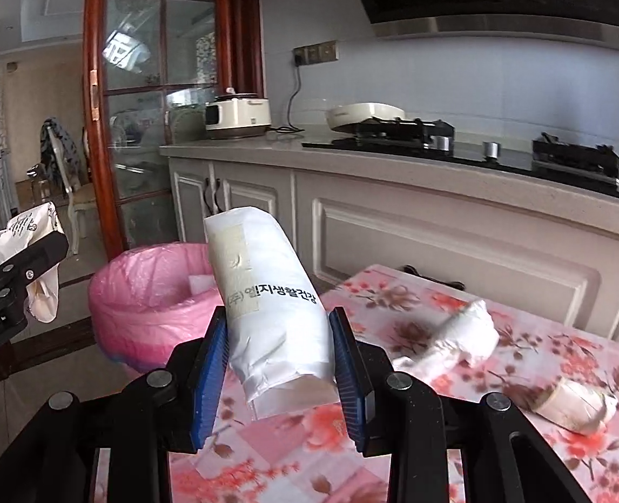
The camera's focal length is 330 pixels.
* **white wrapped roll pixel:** (272, 311)
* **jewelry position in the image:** Not in this picture
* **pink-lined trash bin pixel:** (148, 295)
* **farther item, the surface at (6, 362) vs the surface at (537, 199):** The surface at (6, 362)
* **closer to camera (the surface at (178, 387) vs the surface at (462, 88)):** The surface at (178, 387)
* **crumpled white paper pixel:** (34, 225)
